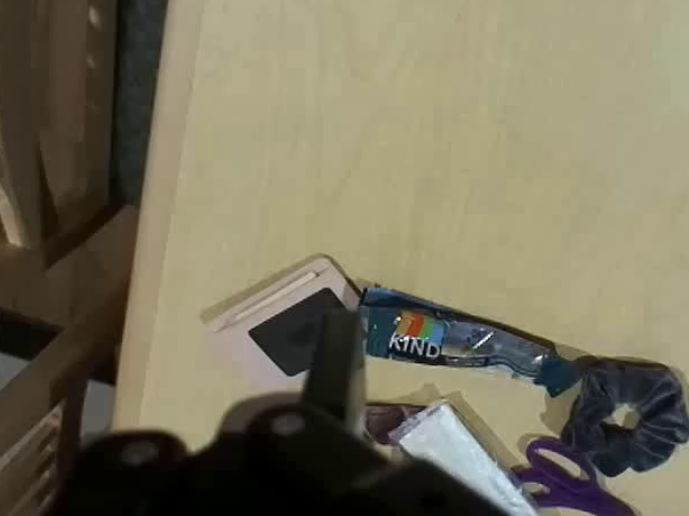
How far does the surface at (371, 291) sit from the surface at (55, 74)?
44 centimeters.

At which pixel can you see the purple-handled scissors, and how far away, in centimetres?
(597, 497), 65 centimeters

